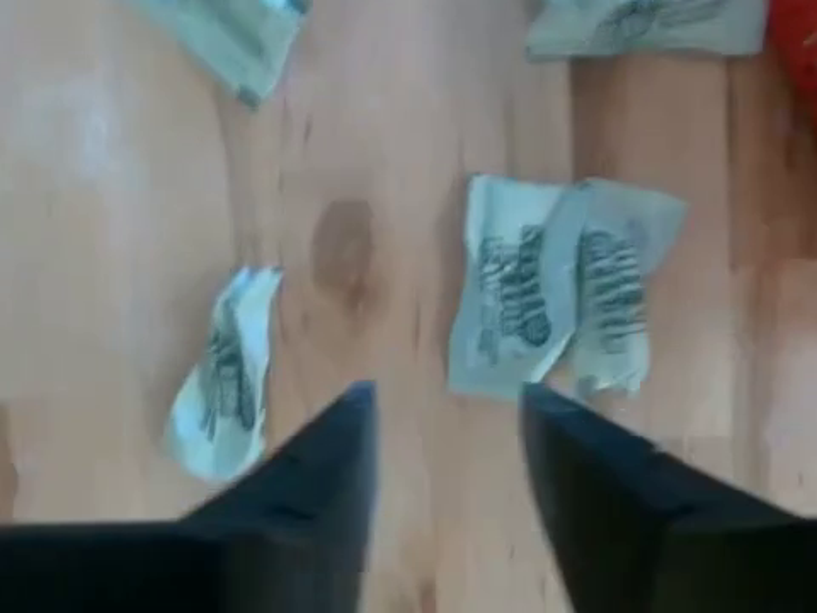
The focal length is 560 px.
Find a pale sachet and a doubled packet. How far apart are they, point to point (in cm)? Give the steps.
Pale sachet: pixel (215, 440), depth ≈ 15.5 cm
Doubled packet: pixel (237, 33), depth ≈ 14.6 cm
Offset in the image plane ≈ 11.0 cm
Depth offset = 15.5 − 14.6 = 0.9 cm
Straight-line distance = √(offset in the image plane² + depth offset²) = √(11.0² + 0.9²) = 11.0 cm
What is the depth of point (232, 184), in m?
0.155
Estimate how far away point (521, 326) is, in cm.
15.3
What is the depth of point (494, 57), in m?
0.154
